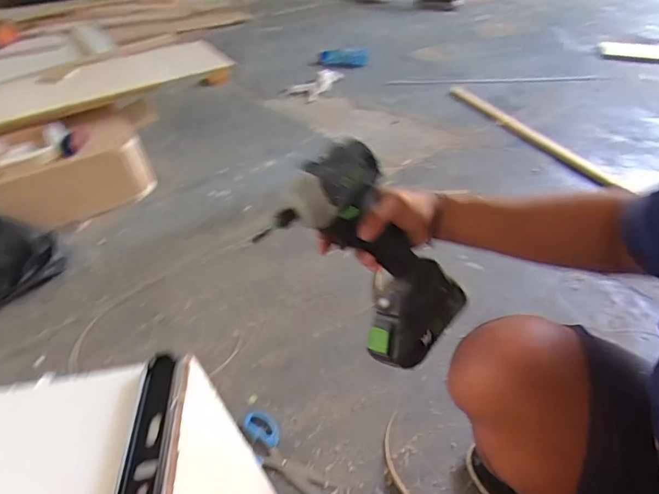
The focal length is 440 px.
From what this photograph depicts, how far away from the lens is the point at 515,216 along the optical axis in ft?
1.532

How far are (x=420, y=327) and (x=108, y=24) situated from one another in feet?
8.454

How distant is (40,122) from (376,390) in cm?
108.5

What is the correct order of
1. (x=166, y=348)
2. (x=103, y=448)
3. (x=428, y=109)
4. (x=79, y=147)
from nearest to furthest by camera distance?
(x=103, y=448) → (x=166, y=348) → (x=79, y=147) → (x=428, y=109)

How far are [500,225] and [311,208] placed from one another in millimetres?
214

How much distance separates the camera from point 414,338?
45.9cm

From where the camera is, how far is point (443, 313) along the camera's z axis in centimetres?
47.7

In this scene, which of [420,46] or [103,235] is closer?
[103,235]

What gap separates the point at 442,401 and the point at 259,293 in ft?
1.445

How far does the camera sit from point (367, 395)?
772 millimetres

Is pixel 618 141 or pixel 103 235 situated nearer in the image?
pixel 103 235

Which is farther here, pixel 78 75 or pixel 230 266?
pixel 78 75

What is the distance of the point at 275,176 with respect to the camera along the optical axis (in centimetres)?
124.3

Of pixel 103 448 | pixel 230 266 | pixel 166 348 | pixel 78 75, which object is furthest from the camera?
pixel 78 75

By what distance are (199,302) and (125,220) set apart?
16.30 inches

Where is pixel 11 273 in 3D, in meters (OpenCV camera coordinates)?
(-0.692, 0.058, 1.016)

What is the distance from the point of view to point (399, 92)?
5.557 feet

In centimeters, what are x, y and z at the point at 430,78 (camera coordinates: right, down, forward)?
(41.8, -69.4, 176.9)

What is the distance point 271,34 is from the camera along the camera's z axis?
199.8 centimetres

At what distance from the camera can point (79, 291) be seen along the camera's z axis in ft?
3.339

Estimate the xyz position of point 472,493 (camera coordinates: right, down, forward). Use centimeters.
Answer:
(21.5, 37.0, 63.9)

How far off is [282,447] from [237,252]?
45.3cm

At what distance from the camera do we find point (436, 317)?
471 millimetres
